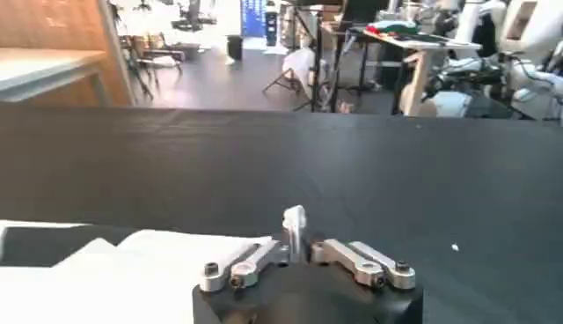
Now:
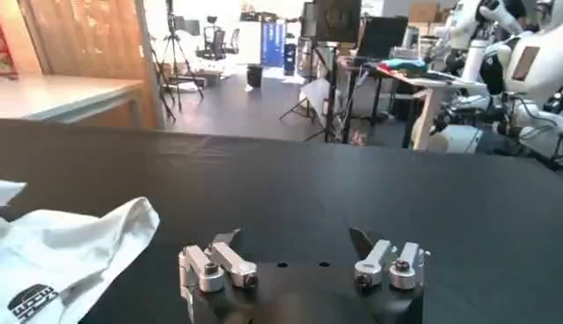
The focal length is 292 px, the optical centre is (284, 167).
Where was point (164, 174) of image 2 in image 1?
[117, 159]
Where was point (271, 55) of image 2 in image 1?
[251, 24]
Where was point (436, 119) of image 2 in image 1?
[428, 85]
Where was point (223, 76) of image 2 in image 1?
[201, 48]
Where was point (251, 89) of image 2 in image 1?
[232, 62]
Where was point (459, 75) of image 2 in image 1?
[451, 36]
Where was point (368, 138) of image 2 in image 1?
[356, 109]
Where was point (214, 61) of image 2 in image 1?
[191, 32]
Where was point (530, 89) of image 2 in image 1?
[527, 48]
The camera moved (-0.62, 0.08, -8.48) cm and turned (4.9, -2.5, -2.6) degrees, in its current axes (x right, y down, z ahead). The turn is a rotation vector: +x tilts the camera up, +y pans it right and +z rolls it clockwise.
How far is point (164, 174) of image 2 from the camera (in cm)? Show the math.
In image 1: (117, 159)
Lens distortion: small
With the camera's turn undone = (117, 159) rotated by (-4.9, 2.5, 2.6) degrees = (133, 177)
Shift in x = 133 − 164 = -31 px
Pixels from centre = 133 − 284 = -151 px
Depth = (focal length × move right − pixels from centre × move ahead) ÷ shift = (292 × (-0.62) − (-151) × (-8.48)) ÷ (-31) = (-181.04 − 1280.48) ÷ (-31) = -1461.52 ÷ (-31) = 47.1 cm
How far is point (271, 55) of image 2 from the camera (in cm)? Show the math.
In image 1: (251, 24)
Lens distortion: small
With the camera's turn undone = (251, 24) rotated by (-4.9, 2.5, 2.6) degrees = (271, 53)
Shift in y = 53 − 55 = -2 px, too small to triangulate
Depth ≈ 635.0 cm
